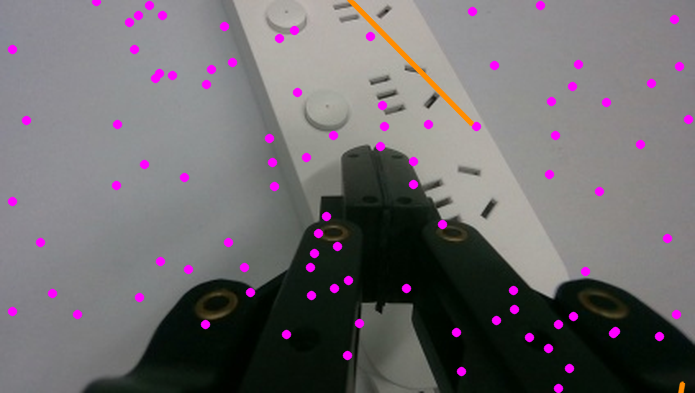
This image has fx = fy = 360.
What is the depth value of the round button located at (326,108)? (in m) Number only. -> 0.116
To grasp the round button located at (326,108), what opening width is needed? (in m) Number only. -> 0.015
